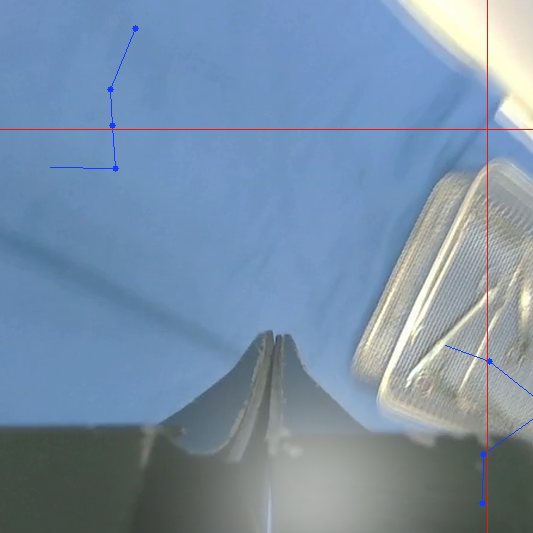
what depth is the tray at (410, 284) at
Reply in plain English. By my estimate, the tray at (410, 284) is 43.9 cm from the camera.
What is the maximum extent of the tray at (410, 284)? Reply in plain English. The true length of the tray at (410, 284), not its pixel size, is 22.5 cm.
